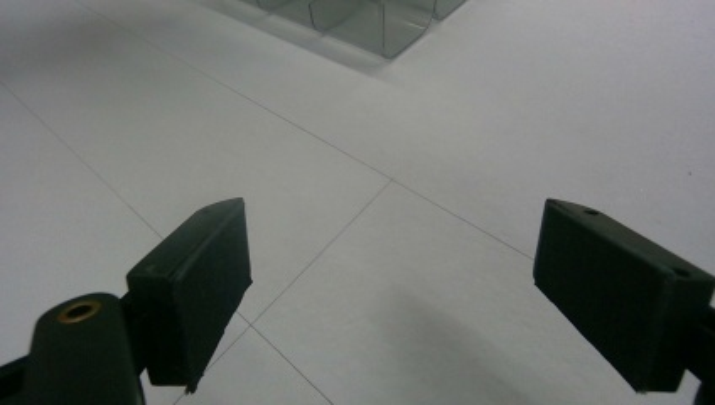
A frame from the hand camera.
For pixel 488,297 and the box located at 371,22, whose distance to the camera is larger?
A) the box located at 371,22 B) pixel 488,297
A
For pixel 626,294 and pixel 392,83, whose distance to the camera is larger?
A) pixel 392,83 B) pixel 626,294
A
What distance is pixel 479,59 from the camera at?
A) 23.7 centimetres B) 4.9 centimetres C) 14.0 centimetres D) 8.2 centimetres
A
